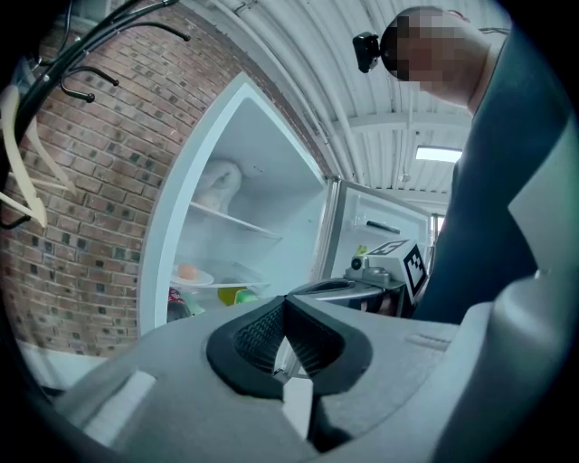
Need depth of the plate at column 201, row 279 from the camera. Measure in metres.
Measured from the camera, the plate at column 201, row 279 is 0.327 metres away.

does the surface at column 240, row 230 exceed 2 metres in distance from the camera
no

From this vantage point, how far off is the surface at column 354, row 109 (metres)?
The z-distance from the camera to the surface at column 354, row 109 is 1.265 metres.

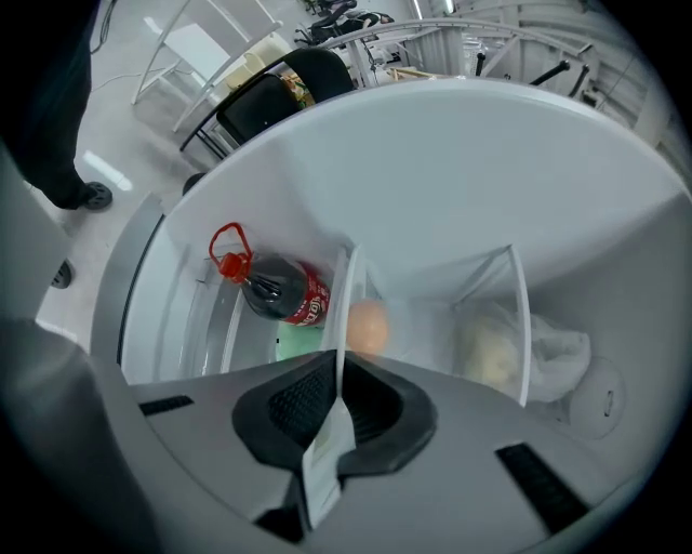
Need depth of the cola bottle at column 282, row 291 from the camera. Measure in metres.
Measured from the camera, the cola bottle at column 282, row 291 is 0.218 metres away.

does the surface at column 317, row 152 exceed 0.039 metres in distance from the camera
yes

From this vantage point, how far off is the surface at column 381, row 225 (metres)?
The z-distance from the camera to the surface at column 381, row 225 is 0.155 metres.

